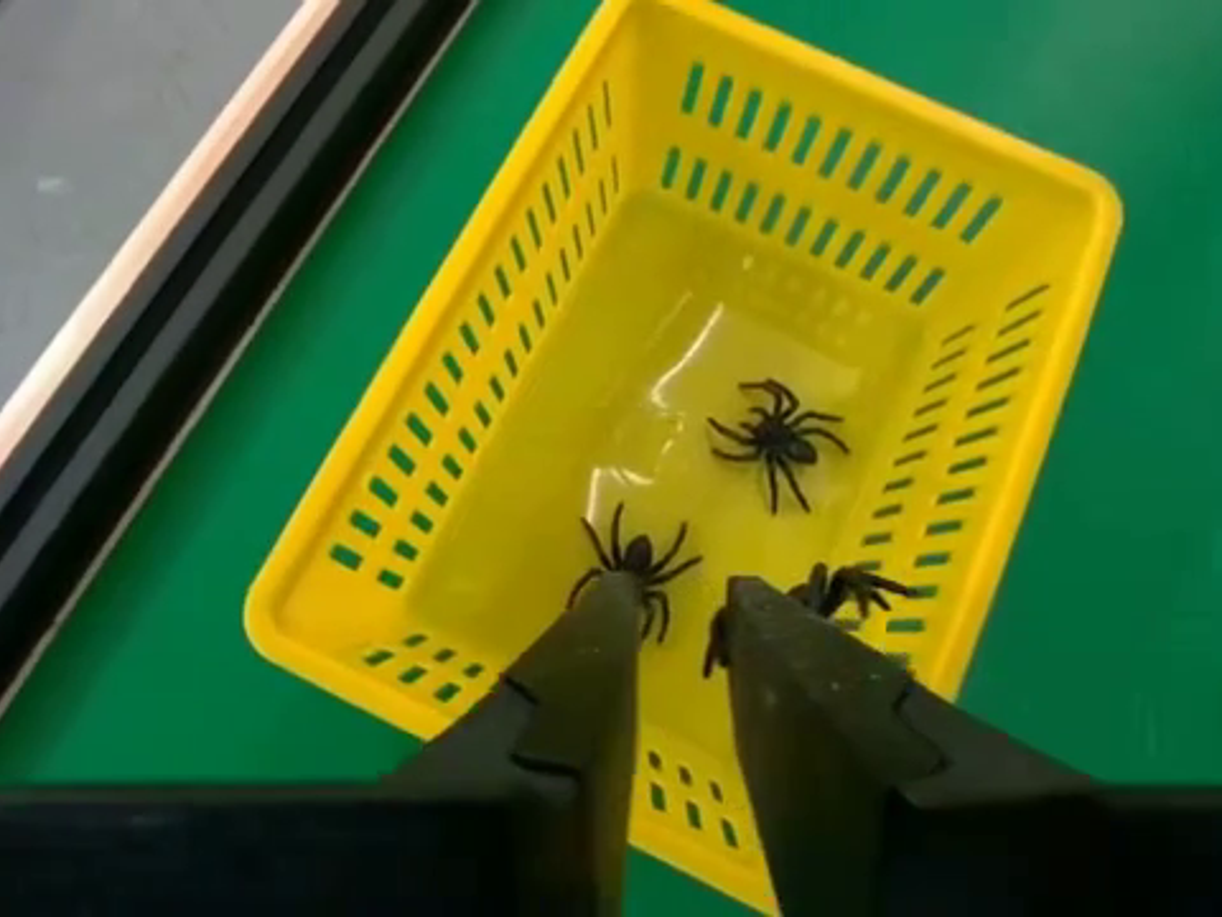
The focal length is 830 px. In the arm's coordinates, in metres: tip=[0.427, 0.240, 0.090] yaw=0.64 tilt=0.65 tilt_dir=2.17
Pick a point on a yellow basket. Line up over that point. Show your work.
Yellow basket: pixel (446, 436)
Spot straight below the gripper: (643, 658)
Error right in the image ≈ -0.042 m
Error up in the image ≈ 0.044 m
Image right, in the arm's axes = (cos(yaw), sin(yaw)) = (cos(0.64), sin(0.64)) = (0.802, 0.597)
Image up, in the arm's axes = (-sin(yaw), cos(yaw)) = (-0.597, 0.802)
Move = error right × image right + error up × image up = -0.042 × (0.802, 0.597) + 0.044 × (-0.597, 0.802) = (-0.060, 0.010) m
Goal = tip + move = (0.427, 0.240) + (-0.060, 0.010) = (0.367, 0.250) m
Distance to move = √((-0.060)² + 0.010²) = 0.061 m
Lined up before the move (within 0.02 m)? 0.061 ≥ 0.02, so no
